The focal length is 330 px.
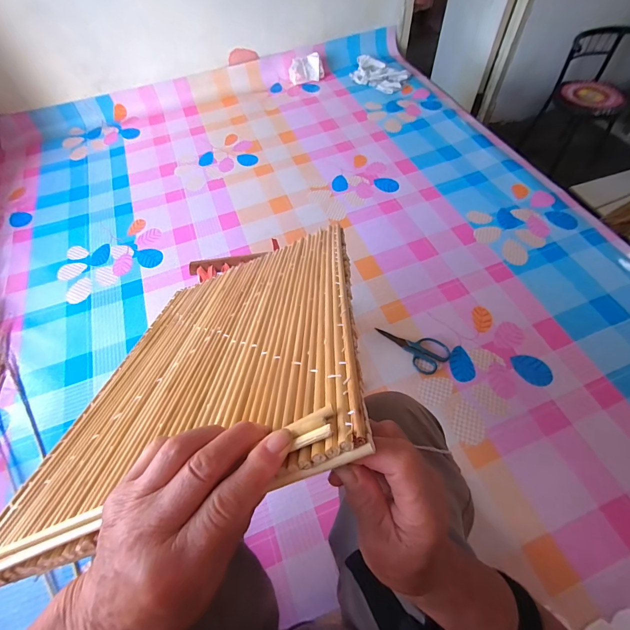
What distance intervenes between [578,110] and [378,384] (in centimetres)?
201.8

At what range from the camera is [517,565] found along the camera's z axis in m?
0.59

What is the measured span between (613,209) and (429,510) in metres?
2.04

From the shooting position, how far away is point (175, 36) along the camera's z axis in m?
1.23

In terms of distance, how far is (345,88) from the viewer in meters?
1.36

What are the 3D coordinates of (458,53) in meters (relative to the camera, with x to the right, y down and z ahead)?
(0.818, -1.487, 1.903)

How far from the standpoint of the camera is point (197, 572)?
156 millimetres

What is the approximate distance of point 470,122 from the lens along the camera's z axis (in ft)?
3.98

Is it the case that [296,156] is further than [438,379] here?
Yes

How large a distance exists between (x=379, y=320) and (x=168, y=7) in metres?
1.33

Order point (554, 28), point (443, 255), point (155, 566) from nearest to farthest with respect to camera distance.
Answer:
point (155, 566), point (443, 255), point (554, 28)

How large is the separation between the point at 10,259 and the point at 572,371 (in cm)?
158.6

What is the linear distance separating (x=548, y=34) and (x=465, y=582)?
7.423ft

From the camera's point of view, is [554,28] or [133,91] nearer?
[133,91]

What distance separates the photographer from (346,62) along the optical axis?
1.44 meters

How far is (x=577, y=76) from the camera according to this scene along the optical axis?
1.76m

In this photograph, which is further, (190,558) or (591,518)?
(591,518)

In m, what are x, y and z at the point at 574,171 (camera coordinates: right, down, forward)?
(1.482, -0.819, 1.911)

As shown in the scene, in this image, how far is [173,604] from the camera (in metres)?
0.15

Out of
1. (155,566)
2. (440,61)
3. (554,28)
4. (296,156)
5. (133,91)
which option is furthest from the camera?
(440,61)

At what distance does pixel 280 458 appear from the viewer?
181mm

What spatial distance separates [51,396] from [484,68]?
2358 mm

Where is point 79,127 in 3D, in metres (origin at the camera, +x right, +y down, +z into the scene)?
(-0.905, -0.720, 1.286)
